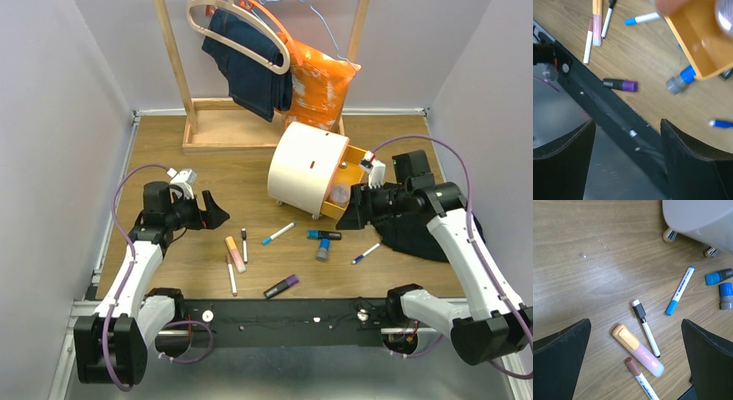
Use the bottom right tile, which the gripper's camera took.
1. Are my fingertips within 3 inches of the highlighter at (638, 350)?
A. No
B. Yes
A
